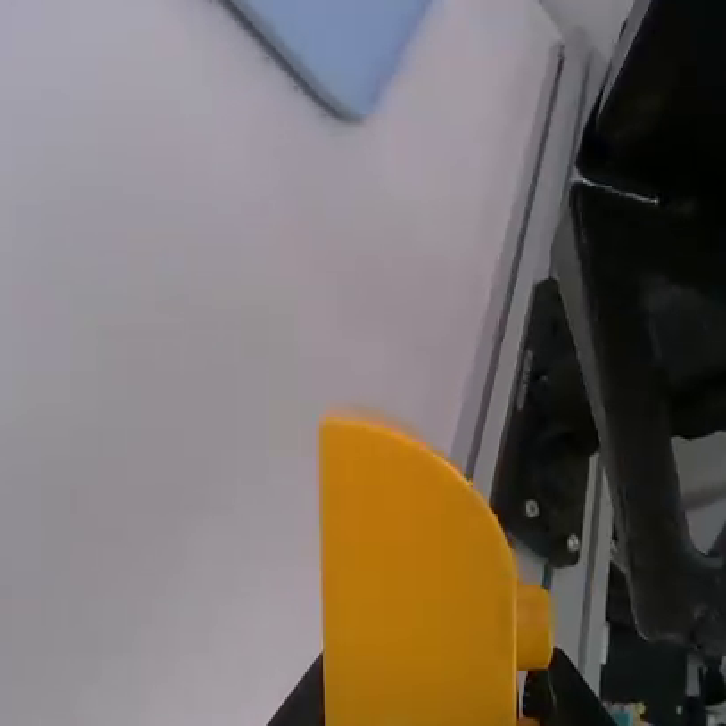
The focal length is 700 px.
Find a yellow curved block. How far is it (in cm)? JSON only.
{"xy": [434, 623], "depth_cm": 6.7}
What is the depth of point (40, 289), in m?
0.277
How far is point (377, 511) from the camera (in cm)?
6.7
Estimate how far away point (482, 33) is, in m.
0.649
